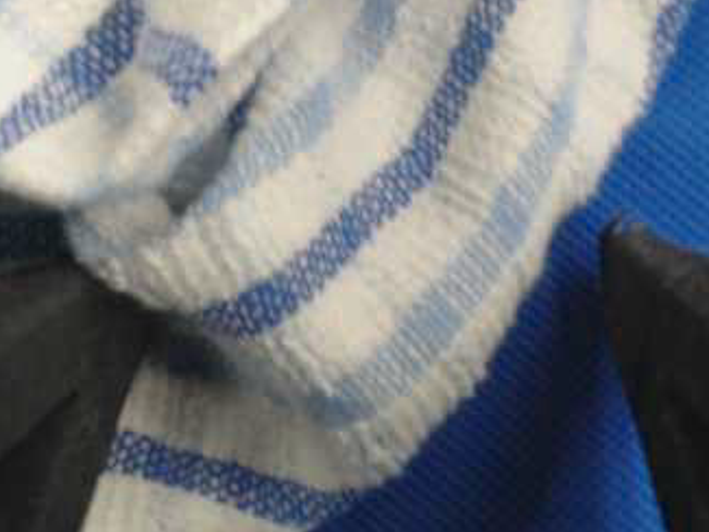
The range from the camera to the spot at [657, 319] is 0.142 metres.
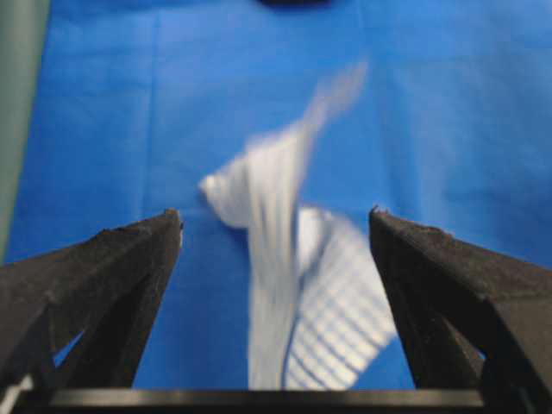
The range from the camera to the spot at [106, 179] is 0.655 metres.
